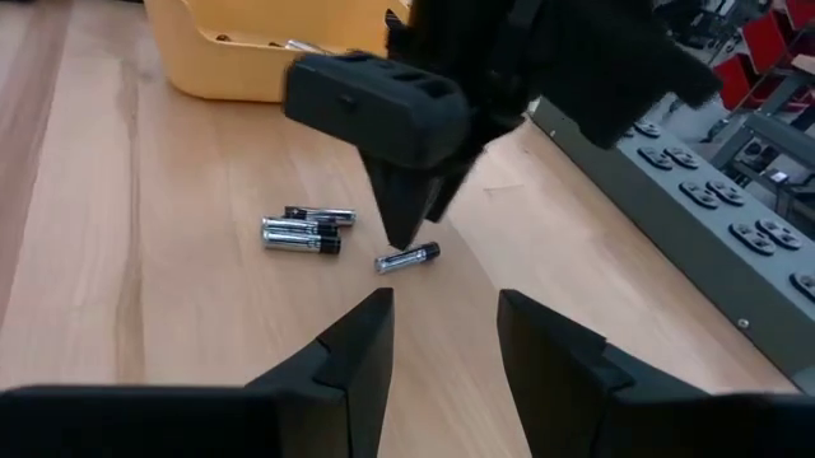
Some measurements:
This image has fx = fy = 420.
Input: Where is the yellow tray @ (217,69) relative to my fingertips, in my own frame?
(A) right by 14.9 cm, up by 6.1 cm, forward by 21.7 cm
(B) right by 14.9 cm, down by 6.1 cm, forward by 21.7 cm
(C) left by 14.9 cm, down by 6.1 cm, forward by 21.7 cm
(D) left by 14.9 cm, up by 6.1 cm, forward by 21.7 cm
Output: D
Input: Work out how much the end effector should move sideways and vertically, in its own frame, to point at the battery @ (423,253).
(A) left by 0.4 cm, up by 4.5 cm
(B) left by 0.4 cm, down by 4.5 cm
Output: B
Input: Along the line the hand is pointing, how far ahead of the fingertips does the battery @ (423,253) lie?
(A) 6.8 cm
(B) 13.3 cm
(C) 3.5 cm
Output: B
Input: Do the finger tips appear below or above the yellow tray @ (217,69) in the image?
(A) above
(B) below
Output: B
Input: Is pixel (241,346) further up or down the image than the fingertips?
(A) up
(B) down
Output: B
